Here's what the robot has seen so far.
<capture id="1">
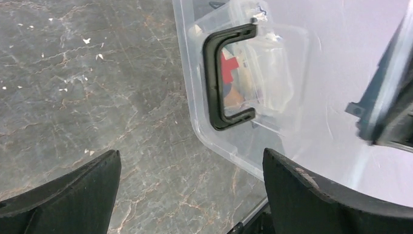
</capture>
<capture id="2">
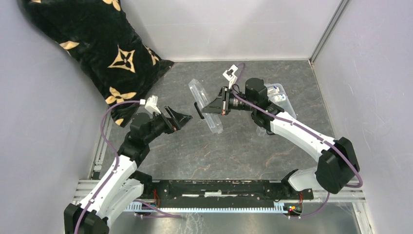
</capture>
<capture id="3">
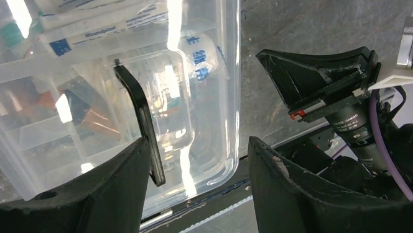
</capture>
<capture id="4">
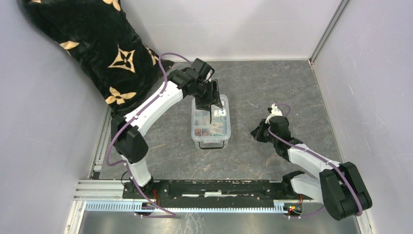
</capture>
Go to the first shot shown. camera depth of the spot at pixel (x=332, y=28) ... 743mm
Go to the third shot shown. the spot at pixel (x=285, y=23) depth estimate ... 382mm
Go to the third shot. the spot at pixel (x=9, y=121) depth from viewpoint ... 149mm
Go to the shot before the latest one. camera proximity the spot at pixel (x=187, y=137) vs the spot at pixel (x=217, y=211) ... the spot at pixel (x=187, y=137)
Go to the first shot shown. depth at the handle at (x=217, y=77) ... 184mm
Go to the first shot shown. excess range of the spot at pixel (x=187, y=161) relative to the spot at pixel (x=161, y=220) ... 72mm
